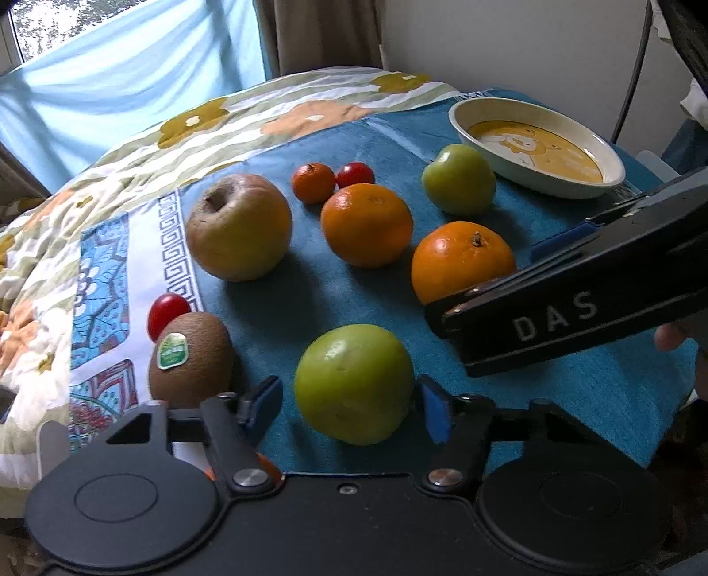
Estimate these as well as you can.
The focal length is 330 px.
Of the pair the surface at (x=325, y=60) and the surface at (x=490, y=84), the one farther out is the surface at (x=325, y=60).
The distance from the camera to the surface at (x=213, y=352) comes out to 16cm.
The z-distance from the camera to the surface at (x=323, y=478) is 6cm.
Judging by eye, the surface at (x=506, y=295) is 8cm from the camera.
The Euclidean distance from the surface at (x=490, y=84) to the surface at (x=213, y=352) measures 120cm.
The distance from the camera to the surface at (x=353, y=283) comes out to 21cm.
